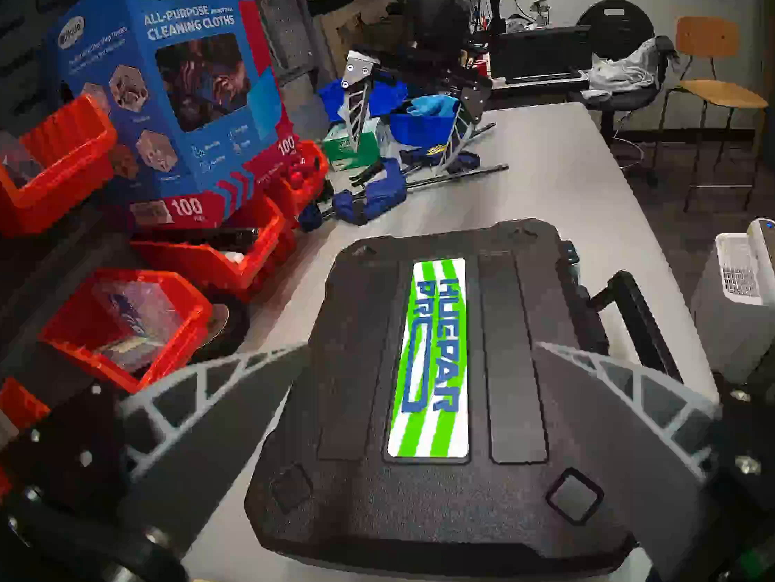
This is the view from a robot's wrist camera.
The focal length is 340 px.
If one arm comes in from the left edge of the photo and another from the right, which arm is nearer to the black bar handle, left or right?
right

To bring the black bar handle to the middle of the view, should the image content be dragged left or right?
left

